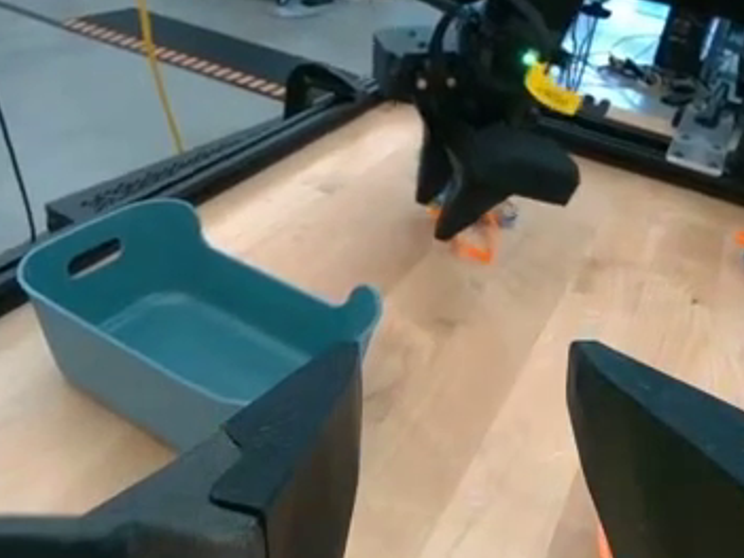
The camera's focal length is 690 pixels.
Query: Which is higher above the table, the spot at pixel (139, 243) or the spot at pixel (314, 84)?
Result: The spot at pixel (139, 243).
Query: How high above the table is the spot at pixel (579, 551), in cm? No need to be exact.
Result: Approximately 0 centimeters.
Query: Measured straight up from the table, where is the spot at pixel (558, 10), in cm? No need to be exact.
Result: Approximately 17 centimeters.
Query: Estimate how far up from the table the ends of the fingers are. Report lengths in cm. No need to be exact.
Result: Approximately 18 centimeters.
